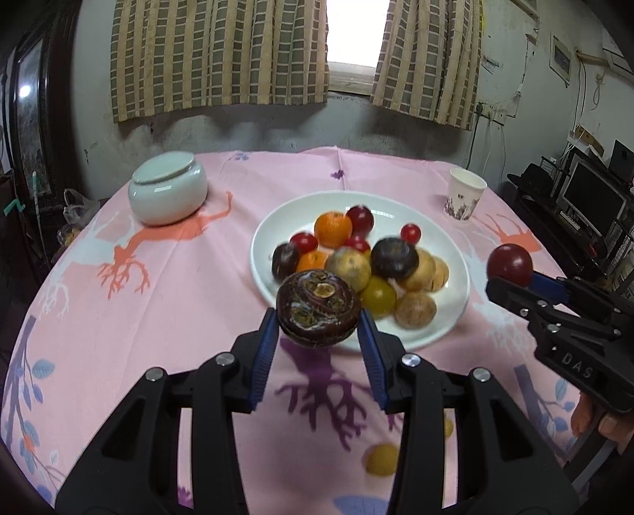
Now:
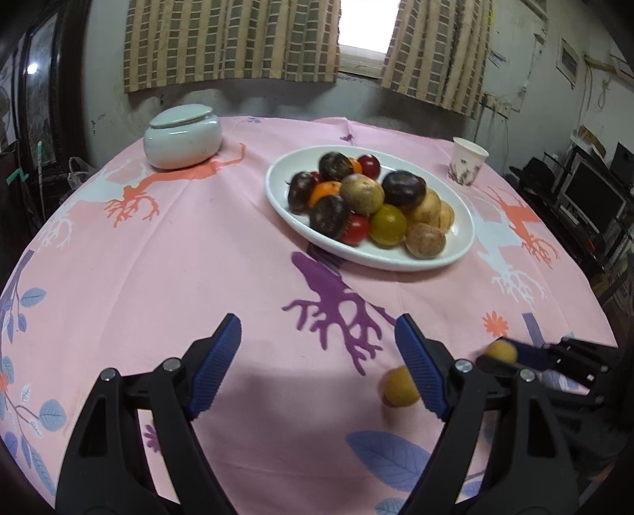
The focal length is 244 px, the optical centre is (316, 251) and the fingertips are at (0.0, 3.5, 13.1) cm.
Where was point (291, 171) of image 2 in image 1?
[275, 238]
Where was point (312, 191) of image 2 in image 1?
[296, 264]
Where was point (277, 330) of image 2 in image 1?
[270, 413]
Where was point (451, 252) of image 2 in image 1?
[442, 319]
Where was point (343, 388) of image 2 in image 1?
[330, 458]
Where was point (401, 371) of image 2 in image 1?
[384, 446]
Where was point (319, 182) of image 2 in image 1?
[304, 253]
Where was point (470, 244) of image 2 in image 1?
[464, 304]
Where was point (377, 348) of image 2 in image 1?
[362, 426]
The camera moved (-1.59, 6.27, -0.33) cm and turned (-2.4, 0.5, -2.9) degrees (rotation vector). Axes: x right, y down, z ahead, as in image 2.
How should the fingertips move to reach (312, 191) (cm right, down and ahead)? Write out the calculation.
Same point in image 1: (296, 264)
Lens distortion: small
Without the rotation = (296, 264) rotated by (2.4, -0.5, 2.9) degrees = (294, 253)
Shift in y = 253 − 191 = 62 px
Pixels from centre = 253 − 251 = 2 px
Depth = (focal length × move down − pixels from centre × move ahead) ÷ shift = (244 × 6.27 − 2 × (-0.33)) ÷ 62 = (1529.88 − (-0.66)) ÷ 62 = 1530.54 ÷ 62 = 24.7 cm
Right of the camera ≈ -0.5 cm
Down from the camera ≈ -6.2 cm
From the fingertips = (right, down, depth) − fingertips = (-0.5, -6.2, 24.7) − (0.0, 3.5, 13.1) = (-0.5, -9.7, 11.6) cm
If I closed now, would that point be between the fingertips? no
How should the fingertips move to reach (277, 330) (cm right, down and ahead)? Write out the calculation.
Same point in image 1: (270, 413)
Lens distortion: too large to triangulate
Depth ≈ 16.6 cm
Right of the camera ≈ -2.8 cm
Down from the camera ≈ 5.6 cm
From the fingertips = (right, down, depth) − fingertips = (-2.8, 5.6, 16.6) − (0.0, 3.5, 13.1) = (-2.8, 2.1, 3.5) cm
If I closed now, would that point be between the fingertips? no
